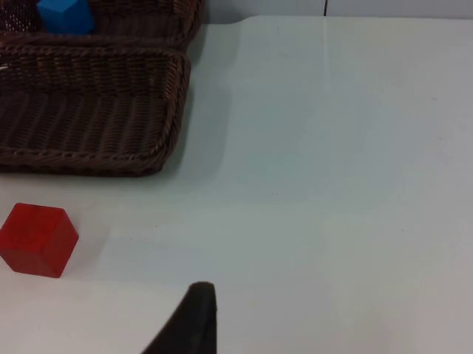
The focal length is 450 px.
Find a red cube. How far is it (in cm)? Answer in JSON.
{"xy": [38, 240], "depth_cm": 40.4}
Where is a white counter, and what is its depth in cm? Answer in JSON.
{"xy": [332, 148], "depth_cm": 53.1}
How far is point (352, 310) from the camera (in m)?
0.403
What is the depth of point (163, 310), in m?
0.409
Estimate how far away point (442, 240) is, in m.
0.446
